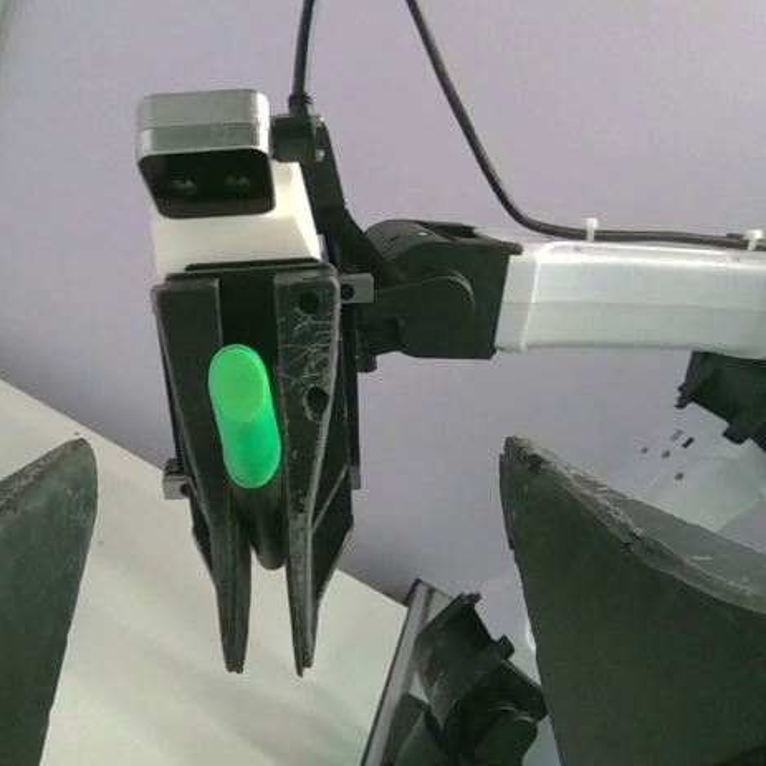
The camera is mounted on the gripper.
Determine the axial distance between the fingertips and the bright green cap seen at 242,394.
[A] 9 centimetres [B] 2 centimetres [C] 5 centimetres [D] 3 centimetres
[D] 3 centimetres

